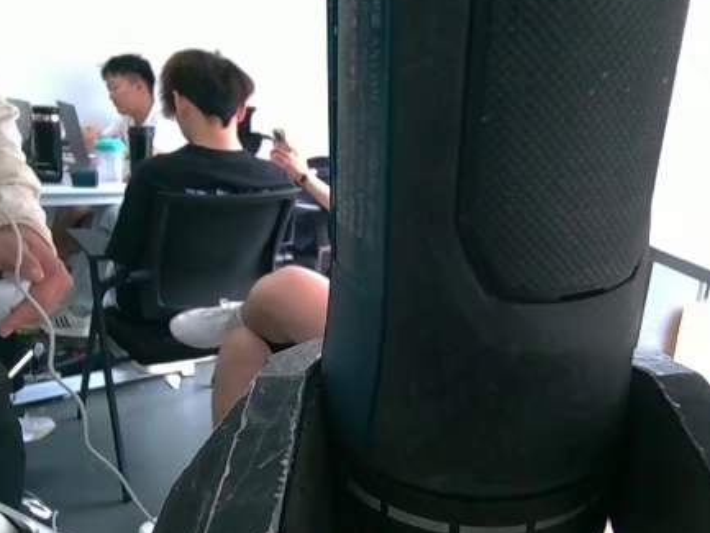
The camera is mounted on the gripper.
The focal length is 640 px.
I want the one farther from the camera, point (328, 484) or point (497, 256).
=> Point (328, 484)
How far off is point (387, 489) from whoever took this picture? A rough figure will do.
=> 3 inches
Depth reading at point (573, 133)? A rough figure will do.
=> 2 inches
